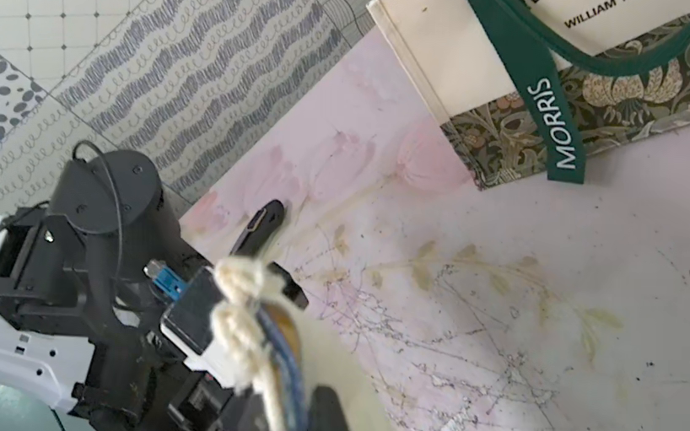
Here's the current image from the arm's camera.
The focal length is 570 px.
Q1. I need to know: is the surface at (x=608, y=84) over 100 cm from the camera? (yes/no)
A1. No

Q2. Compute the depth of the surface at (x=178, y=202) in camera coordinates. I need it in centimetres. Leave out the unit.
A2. 89.6

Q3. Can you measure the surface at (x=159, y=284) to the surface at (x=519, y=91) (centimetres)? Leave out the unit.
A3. 34.4

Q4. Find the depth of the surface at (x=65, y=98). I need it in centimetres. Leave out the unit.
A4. 71.1

